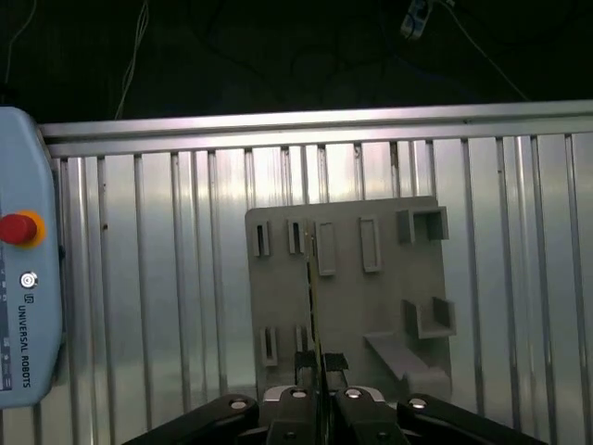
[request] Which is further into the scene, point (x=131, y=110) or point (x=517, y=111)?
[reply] point (x=131, y=110)
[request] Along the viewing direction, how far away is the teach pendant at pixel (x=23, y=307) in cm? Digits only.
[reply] 35.3
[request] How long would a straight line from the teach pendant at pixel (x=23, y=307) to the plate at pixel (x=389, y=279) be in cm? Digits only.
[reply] 36.6
